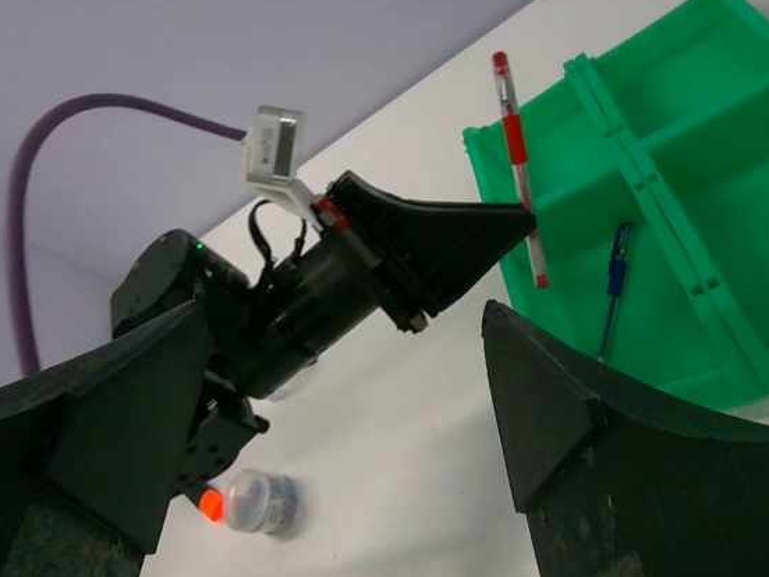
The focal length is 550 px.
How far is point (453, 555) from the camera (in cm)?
43.1
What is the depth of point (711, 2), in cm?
45.8
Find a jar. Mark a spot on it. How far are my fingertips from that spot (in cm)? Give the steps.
Where the fingertips would meet: pixel (343, 315), depth ≈ 14.9 cm
Jar: pixel (255, 503), depth ≈ 55.4 cm
Forward = object depth − fingertip depth = 55.4 − 14.9 = 40.5 cm
Right of the fingertips ≈ -10.5 cm
Down from the fingertips ≈ 24.4 cm
Distance = √(forward² + right² + down²) = √(40.5² + (-10.5)² + 24.4²) = 48.4 cm
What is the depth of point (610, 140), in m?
0.423
